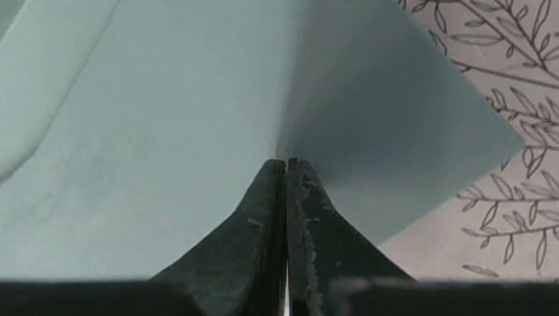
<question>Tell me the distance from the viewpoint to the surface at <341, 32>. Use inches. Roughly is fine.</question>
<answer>5 in</answer>
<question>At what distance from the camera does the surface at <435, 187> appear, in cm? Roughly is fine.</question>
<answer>14 cm</answer>
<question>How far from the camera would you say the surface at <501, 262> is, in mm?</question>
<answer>140 mm</answer>
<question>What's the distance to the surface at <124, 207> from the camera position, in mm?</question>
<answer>180 mm</answer>
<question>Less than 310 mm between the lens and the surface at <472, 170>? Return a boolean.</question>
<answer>true</answer>
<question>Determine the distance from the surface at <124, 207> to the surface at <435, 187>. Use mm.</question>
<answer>90 mm</answer>
